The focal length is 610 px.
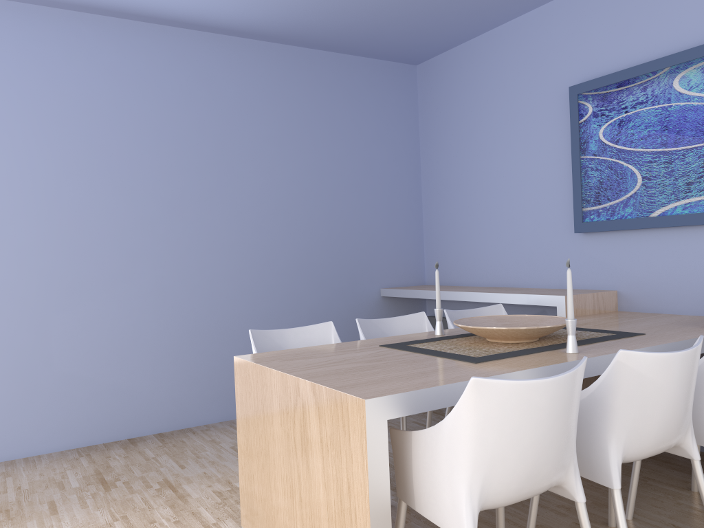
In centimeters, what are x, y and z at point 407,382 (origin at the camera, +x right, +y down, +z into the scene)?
(17, 36, 184)

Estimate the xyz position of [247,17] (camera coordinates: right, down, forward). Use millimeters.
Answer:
(-685, -1611, 3984)

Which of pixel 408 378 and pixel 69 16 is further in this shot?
pixel 69 16

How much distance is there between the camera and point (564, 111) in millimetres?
3877

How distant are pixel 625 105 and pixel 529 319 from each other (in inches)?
59.3

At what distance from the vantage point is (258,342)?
2.81 metres

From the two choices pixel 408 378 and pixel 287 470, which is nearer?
pixel 408 378

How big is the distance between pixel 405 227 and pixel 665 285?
7.16 feet

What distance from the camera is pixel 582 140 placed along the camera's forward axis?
369cm

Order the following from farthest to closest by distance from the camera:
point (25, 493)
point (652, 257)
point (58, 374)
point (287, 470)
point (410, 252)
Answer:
point (410, 252) → point (58, 374) → point (652, 257) → point (25, 493) → point (287, 470)

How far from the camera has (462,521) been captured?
5.11ft

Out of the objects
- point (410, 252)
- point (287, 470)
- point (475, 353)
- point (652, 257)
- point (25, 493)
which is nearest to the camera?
point (287, 470)

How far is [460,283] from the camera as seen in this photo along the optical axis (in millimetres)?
4790

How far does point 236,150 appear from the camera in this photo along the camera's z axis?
430cm

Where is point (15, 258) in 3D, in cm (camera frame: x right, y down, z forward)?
(-198, -3, 359)

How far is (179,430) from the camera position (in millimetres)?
4064

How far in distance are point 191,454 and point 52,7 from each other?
2812 millimetres

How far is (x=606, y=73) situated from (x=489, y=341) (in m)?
2.00

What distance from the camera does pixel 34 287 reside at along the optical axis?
11.9ft

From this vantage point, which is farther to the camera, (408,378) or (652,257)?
(652,257)

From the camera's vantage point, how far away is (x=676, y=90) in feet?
10.4

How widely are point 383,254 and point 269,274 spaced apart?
1.02 m

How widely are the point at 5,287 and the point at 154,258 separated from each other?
34.0 inches
